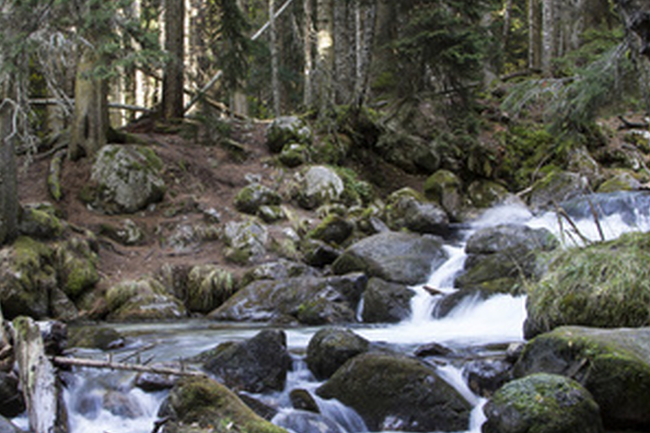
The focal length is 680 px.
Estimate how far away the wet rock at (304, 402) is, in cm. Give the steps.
Opposite edges: (288, 399), (317, 404)
Actual span ≈ 29.7 cm
Apparent span = √((317 - 288)² + (404 - 399)²) = 29 px
Distance = focal length · actual span / apparent span = 680 · 29.7 / 29 = 696.4 cm
